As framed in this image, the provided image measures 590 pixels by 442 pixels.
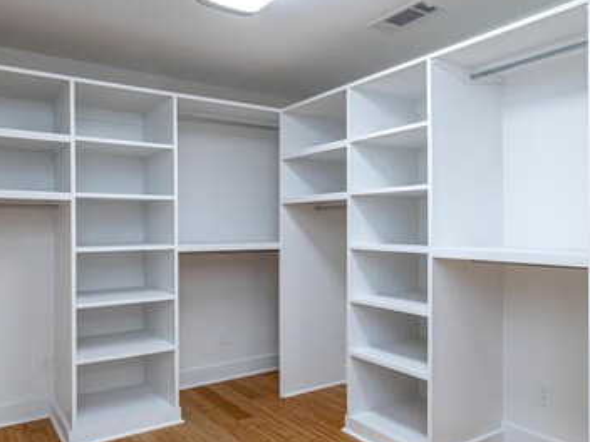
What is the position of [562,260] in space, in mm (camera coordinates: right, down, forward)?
(1087, 162, 1979)

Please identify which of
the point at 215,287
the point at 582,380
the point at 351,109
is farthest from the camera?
the point at 215,287

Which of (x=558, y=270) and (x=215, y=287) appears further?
(x=215, y=287)

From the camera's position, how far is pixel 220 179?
4030 mm

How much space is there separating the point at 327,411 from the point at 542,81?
250 cm

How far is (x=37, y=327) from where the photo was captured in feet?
10.6

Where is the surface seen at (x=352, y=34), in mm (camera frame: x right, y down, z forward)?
(359, -1168, 3044)

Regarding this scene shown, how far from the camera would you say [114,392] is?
11.3 ft

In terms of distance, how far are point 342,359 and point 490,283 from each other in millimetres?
1591

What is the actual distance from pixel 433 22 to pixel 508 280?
1585mm

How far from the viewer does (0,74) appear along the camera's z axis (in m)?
2.71

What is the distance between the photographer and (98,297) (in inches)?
123

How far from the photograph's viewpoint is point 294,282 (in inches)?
145

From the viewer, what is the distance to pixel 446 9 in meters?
2.69

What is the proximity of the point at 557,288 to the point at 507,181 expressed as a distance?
66cm

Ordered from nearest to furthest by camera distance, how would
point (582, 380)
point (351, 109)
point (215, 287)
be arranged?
point (582, 380), point (351, 109), point (215, 287)

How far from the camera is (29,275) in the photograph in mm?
3210

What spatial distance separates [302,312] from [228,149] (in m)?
1.49

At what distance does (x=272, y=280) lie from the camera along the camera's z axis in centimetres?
431

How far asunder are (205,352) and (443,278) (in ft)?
7.25

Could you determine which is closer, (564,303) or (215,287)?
(564,303)

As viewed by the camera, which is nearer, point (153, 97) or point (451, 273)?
point (451, 273)

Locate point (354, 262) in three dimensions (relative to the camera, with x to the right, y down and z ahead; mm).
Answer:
(381, 268, 3109)
